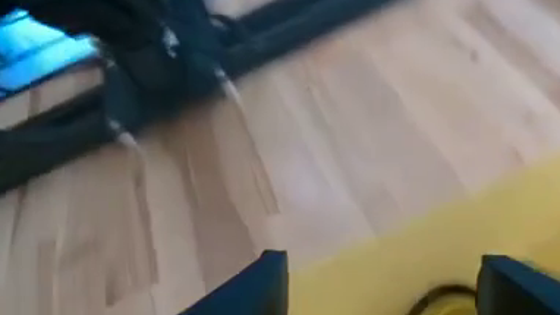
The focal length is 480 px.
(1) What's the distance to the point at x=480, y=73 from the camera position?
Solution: 361 millimeters
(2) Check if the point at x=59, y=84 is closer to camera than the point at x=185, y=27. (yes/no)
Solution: no
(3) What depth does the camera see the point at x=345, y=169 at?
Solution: 350 millimeters
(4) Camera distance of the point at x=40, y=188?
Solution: 476 millimeters
